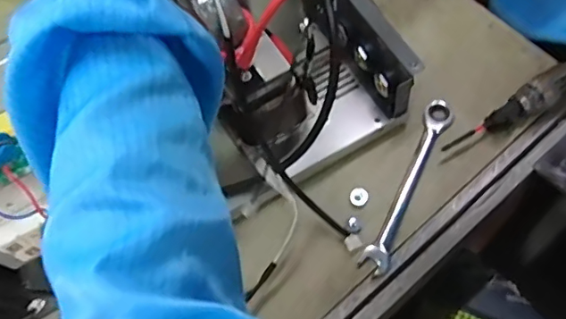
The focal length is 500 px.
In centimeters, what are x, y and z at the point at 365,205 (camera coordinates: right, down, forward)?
(9.5, 5.3, 56.0)

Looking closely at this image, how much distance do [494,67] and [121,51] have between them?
1.568 ft

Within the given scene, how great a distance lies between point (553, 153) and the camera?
1.783ft

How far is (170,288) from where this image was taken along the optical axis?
241 mm

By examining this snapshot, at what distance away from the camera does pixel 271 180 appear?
55.1 cm

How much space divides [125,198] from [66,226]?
0.03 meters

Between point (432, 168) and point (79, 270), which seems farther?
point (432, 168)

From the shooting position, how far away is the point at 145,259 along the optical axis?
0.774 feet

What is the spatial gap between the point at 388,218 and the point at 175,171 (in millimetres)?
340

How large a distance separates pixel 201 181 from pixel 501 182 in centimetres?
40.6

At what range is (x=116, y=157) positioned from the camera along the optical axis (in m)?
0.26

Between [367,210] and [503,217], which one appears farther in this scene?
[503,217]

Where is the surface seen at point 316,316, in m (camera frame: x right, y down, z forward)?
(0.036, 0.165, 0.513)

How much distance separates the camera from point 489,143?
57.1 cm

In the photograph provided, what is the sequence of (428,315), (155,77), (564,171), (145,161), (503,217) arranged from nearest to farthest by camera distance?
(145,161) → (155,77) → (564,171) → (428,315) → (503,217)

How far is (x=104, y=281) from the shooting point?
0.22 m

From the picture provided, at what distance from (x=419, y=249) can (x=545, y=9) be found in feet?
1.00

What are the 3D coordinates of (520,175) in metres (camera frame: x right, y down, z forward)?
(0.277, 0.018, 0.553)

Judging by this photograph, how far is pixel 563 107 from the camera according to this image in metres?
0.56

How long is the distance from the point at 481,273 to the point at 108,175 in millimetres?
611

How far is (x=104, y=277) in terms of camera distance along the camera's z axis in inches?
8.52

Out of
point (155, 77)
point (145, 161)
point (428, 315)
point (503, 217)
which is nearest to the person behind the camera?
point (145, 161)
